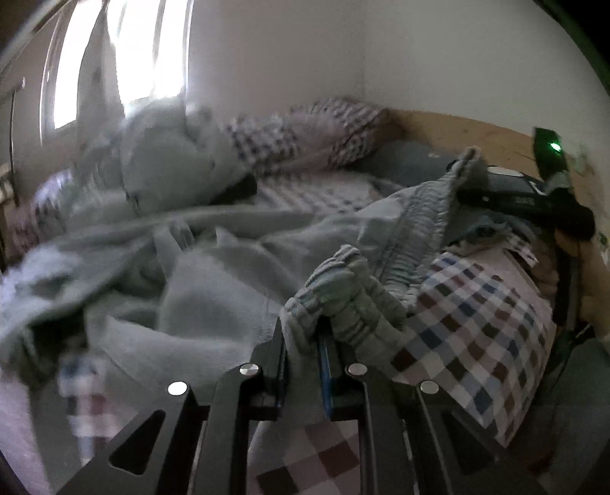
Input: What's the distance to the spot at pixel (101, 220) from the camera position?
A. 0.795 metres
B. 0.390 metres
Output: B.
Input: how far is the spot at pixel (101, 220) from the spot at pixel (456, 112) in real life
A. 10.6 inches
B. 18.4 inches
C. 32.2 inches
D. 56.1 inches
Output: D.
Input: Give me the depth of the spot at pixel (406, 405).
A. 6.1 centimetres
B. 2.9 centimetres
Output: A.
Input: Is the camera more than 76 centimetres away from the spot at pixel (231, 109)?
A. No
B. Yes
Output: B.
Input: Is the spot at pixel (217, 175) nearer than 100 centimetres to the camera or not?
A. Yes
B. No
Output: A.
